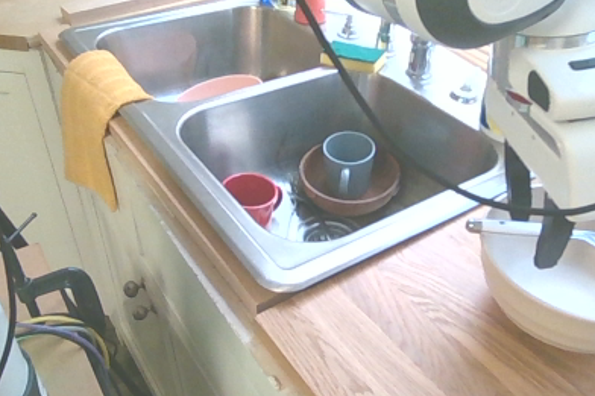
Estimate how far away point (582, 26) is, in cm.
41.4
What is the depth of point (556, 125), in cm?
41.3
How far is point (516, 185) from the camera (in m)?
0.580
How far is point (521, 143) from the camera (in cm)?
50.9
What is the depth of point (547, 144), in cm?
45.4
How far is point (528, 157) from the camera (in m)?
0.495
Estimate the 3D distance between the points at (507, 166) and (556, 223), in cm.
10.3
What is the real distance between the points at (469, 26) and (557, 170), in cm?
14.1
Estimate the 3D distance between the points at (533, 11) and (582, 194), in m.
0.135
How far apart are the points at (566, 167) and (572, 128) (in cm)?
2.8
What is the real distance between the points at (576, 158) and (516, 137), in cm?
11.2
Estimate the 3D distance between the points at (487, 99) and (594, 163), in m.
0.189
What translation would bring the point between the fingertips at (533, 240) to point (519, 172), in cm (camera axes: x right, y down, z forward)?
-1.2, -6.5, 0.4
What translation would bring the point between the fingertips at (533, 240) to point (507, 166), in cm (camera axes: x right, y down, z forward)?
-2.1, -7.1, 0.9
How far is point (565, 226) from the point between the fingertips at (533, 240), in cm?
8.1
